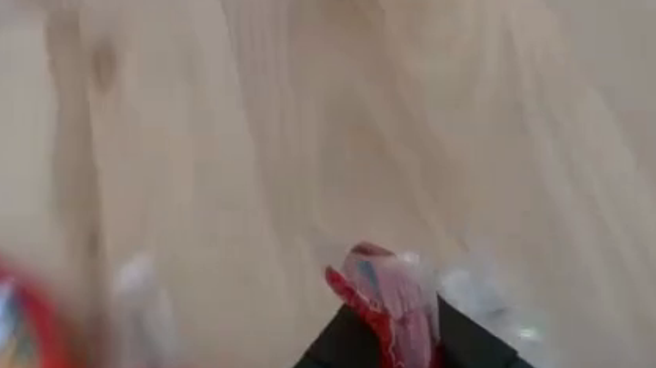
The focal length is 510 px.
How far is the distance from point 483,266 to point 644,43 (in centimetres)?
7.6

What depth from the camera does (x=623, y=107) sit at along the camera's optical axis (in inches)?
4.98

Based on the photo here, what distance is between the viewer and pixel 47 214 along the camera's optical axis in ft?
0.45

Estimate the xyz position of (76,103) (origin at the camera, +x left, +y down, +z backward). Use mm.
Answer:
(72, -23, -150)

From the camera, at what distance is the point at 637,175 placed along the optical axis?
4.68 inches

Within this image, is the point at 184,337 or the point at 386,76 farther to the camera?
the point at 386,76

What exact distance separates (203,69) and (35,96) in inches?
2.00

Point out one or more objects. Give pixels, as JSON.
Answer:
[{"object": "red packet", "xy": [387, 320]}]

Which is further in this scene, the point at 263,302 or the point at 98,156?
the point at 98,156

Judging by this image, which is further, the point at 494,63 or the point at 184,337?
the point at 494,63

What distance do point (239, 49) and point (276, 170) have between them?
41mm

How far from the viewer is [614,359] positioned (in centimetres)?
10.3

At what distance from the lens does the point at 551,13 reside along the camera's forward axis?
141 millimetres

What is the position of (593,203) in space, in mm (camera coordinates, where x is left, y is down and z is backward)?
(-63, 5, -118)

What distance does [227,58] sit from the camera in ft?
0.49

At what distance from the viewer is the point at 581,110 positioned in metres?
0.13

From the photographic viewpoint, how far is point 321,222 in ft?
0.41

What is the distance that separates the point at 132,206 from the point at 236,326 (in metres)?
0.04
